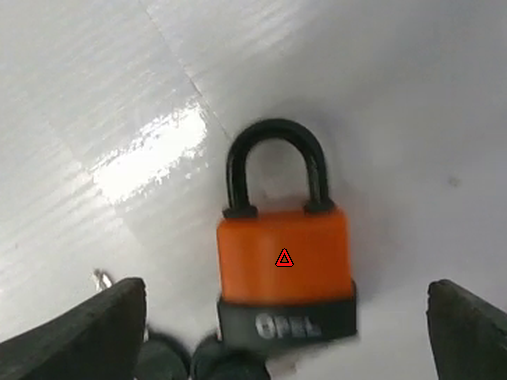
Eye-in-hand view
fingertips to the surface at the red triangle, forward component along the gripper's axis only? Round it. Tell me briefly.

Something like 2 centimeters.

